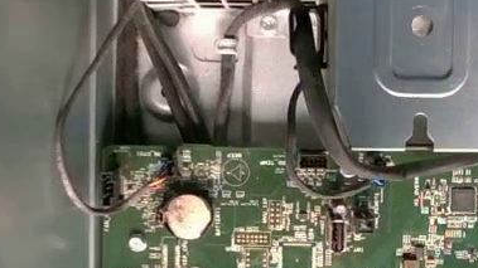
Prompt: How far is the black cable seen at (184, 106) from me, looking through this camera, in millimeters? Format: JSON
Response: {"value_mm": 232}

